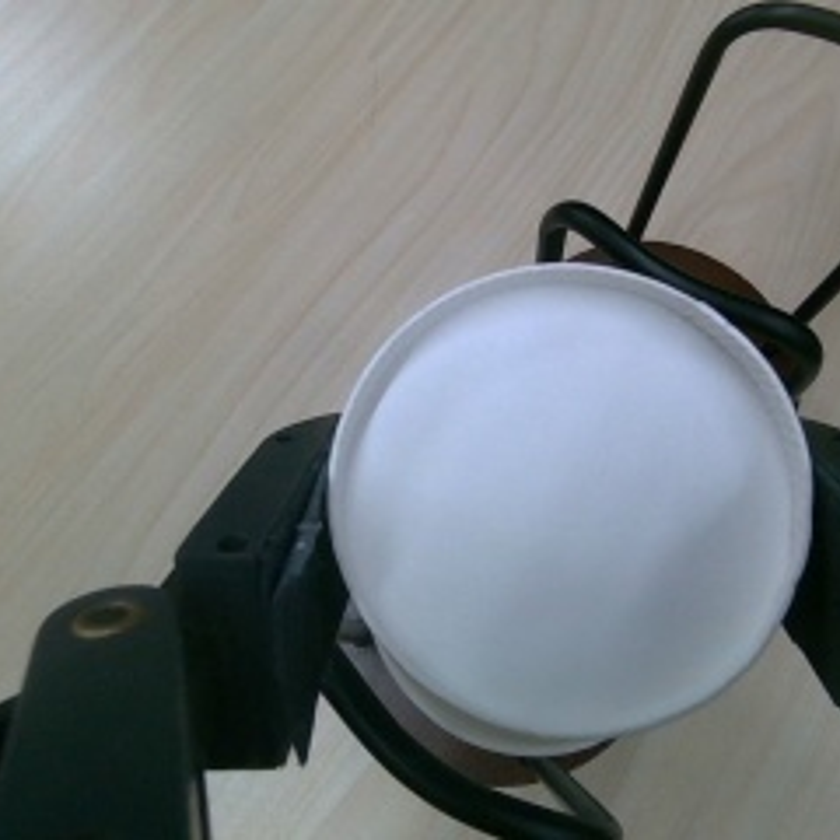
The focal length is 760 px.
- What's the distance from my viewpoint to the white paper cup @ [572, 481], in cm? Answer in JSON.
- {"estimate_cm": 8.3}
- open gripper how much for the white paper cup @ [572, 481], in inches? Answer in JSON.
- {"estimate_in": 2.1}
